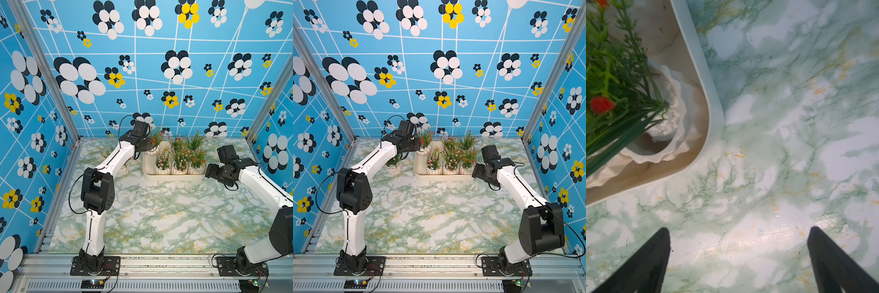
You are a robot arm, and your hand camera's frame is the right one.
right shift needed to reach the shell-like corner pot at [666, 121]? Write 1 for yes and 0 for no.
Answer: 0
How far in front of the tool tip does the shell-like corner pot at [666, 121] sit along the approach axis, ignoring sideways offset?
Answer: 0.086 m.
